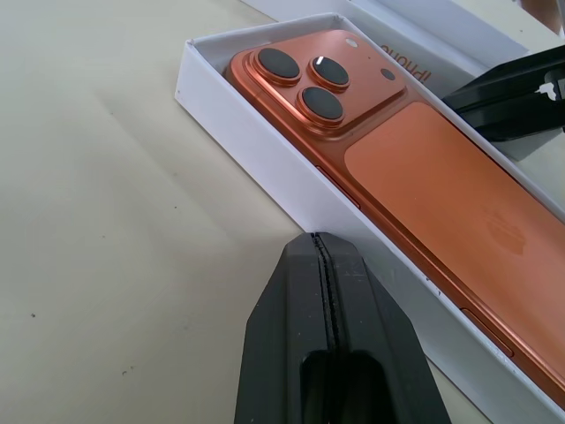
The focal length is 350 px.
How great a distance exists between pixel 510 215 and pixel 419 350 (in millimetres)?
84

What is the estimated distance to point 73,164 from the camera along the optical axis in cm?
9.8

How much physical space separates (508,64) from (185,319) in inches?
6.46

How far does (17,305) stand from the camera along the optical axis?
0.076 meters

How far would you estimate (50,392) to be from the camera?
0.230 feet

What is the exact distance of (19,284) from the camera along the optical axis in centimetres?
7.8

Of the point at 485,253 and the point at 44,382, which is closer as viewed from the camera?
the point at 44,382

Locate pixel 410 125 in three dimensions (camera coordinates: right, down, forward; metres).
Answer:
(0.047, -0.032, 0.127)

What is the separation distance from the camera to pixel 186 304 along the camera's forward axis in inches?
3.48

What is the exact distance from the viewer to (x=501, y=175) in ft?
0.439

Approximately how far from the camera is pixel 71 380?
0.238ft

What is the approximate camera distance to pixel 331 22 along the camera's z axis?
152 mm

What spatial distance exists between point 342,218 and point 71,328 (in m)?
0.071

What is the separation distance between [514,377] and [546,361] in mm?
10

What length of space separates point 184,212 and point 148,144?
0.091ft

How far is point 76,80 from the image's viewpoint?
0.116m

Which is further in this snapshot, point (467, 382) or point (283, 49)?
point (283, 49)

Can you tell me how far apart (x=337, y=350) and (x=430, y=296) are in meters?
0.041

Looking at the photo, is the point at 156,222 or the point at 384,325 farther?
the point at 156,222

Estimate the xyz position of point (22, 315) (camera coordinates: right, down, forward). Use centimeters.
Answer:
(-5.7, 2.2, 7.6)

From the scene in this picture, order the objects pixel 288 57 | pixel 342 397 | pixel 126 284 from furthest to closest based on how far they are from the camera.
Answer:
pixel 288 57
pixel 126 284
pixel 342 397

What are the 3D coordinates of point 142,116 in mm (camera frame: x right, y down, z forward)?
(-48, -33, 117)

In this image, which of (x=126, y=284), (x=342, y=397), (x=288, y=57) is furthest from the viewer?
(x=288, y=57)
